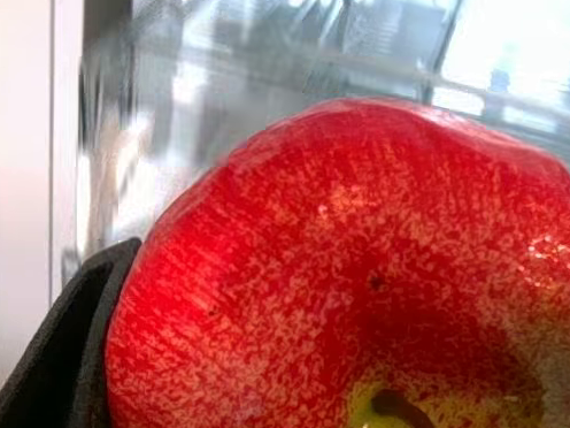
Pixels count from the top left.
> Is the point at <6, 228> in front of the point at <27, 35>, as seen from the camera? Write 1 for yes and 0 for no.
0
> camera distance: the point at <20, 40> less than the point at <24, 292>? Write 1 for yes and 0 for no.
1
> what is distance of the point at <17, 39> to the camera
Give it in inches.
17.9 in
